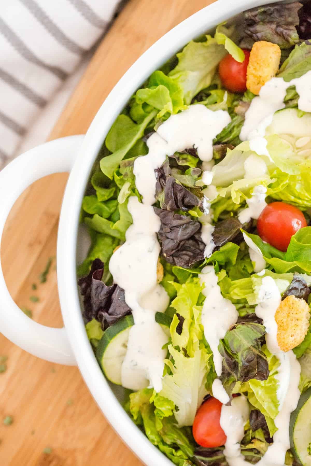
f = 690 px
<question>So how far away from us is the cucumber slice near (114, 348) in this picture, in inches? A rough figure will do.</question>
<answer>14 in</answer>
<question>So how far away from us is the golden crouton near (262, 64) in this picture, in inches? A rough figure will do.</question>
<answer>14 in</answer>
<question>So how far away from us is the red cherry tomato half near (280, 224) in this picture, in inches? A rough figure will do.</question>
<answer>13 in</answer>
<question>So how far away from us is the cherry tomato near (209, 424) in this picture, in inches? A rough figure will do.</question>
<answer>14 in</answer>
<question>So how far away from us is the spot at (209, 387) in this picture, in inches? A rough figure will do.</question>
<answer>14 in</answer>
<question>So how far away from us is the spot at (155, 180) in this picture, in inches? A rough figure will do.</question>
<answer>14 in</answer>
